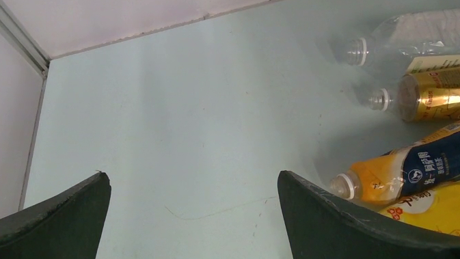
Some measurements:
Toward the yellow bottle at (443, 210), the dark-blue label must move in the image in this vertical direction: down.
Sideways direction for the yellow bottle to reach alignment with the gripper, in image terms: left.
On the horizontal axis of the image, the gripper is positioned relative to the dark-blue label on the left.
